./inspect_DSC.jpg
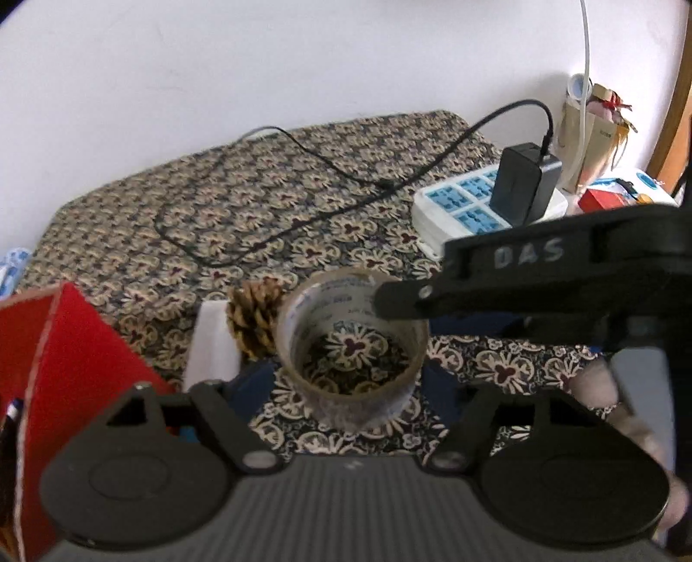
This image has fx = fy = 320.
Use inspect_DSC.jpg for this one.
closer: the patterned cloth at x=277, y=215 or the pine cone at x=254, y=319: the pine cone
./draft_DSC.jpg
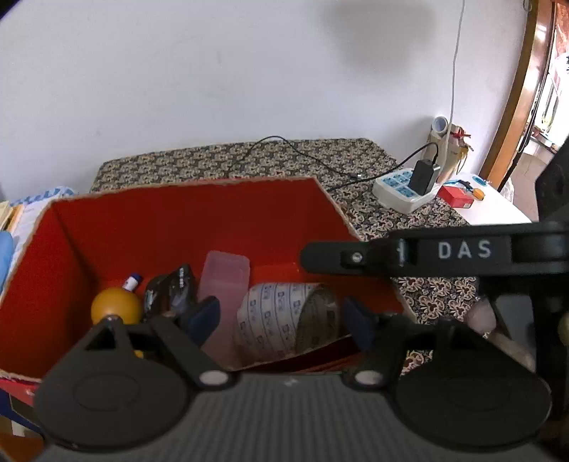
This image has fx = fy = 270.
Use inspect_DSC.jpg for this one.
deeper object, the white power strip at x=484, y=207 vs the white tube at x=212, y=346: the white power strip
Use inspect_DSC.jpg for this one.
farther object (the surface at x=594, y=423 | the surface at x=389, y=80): the surface at x=389, y=80
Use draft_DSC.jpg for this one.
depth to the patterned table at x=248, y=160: 55.8 centimeters
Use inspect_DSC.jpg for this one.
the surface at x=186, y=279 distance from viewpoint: 26.7 centimeters
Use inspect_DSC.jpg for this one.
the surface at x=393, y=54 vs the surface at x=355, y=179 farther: the surface at x=393, y=54
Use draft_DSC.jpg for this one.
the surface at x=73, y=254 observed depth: 21.8 centimeters
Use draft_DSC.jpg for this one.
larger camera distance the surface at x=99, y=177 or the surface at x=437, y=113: the surface at x=437, y=113
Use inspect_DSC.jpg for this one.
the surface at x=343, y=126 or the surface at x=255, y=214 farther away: the surface at x=343, y=126
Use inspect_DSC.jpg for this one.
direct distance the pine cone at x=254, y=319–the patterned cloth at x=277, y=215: 16.2 centimeters
